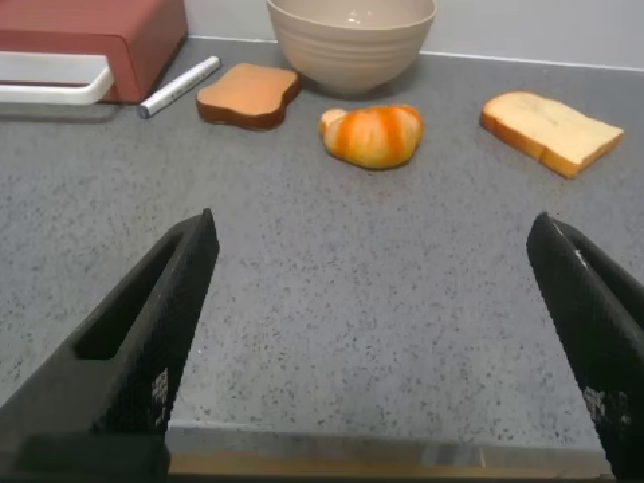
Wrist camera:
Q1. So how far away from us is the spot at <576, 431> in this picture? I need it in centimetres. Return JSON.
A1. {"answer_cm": 24.9}

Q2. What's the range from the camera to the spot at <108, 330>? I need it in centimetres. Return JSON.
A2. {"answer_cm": 8.2}

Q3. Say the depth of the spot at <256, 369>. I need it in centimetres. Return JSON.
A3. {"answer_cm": 27.6}

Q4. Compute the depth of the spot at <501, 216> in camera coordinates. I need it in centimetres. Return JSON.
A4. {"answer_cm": 38.4}

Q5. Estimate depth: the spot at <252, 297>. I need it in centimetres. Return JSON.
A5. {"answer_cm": 31.6}

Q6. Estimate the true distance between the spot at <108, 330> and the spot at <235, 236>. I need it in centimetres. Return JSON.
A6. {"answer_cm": 28.0}

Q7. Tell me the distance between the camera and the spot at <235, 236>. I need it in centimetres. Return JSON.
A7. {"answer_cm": 36.0}

